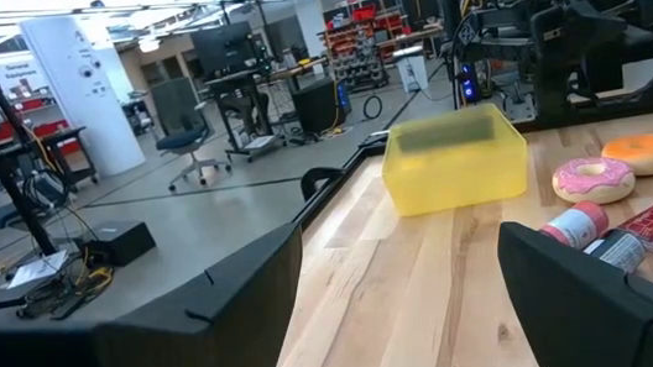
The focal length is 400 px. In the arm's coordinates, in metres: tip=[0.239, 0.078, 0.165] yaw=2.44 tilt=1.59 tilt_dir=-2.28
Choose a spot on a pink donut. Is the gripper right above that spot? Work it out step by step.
Pink donut: at (594, 179)
Where the gripper would land: below the image
Error right in the image ≈ 0.202 m
Error up in the image ≈ 0.316 m
Image right, in the arm's axes = (cos(yaw), sin(yaw)) = (cos(2.44), sin(2.44)) = (-0.764, 0.645)
Image up, in the arm's axes = (-sin(yaw), cos(yaw)) = (-0.645, -0.764)
Move = error right · image right + error up · image up = 0.202 · (-0.764, 0.645) + 0.316 · (-0.645, -0.764) = (-0.358, -0.111) m
Goal = tip + move = (0.239, 0.078) + (-0.358, -0.111) = (-0.119, -0.033) m
Length of the move = √((-0.358)² + (-0.111)²) = 0.375 m
Lined up (within 0.02 m)? 0.375 ≥ 0.02, so no
